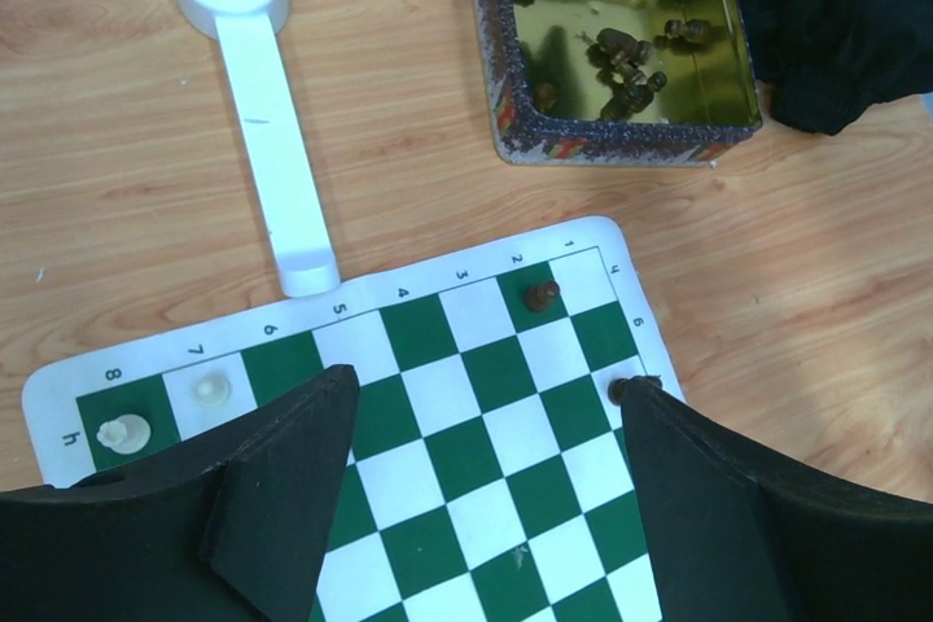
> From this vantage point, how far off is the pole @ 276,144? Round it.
30 cm.
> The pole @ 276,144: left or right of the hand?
I'm going with left.
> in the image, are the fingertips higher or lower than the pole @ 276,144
In the image, the fingertips appear lower than the pole @ 276,144.
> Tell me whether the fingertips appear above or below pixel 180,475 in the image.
In the image, the fingertips are above pixel 180,475.
